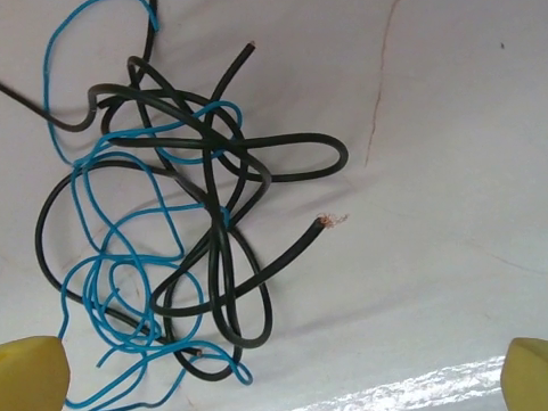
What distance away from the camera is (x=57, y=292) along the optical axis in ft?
0.746

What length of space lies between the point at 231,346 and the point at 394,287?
7.7cm

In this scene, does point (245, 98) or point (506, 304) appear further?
point (245, 98)

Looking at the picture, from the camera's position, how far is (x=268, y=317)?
7.14 inches

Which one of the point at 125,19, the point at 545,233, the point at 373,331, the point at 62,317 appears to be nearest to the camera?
the point at 545,233

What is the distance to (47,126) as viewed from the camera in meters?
0.221

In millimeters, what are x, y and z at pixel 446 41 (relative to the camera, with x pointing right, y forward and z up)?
(64, 165, 61)

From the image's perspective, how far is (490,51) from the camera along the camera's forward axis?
161 mm

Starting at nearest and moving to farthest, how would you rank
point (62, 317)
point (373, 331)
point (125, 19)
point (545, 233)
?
point (545, 233) < point (373, 331) < point (125, 19) < point (62, 317)

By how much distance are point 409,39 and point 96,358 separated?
20.5 cm

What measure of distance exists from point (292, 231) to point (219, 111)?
60mm

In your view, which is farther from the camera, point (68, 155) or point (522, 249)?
point (68, 155)

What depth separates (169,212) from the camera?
0.671 feet

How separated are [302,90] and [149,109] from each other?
0.234 ft

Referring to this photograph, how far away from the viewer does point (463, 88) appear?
165 mm

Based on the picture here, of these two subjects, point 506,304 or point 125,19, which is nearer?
point 506,304

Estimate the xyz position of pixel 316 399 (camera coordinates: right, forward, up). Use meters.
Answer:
(0.018, 0.191, -0.083)

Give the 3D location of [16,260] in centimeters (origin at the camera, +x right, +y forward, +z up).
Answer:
(-13.4, 23.4, -2.9)

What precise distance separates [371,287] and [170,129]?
10.7 centimetres

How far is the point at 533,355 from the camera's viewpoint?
8.3cm

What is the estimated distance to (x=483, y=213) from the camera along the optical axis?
16.6 cm

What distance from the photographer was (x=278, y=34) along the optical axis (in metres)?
0.183
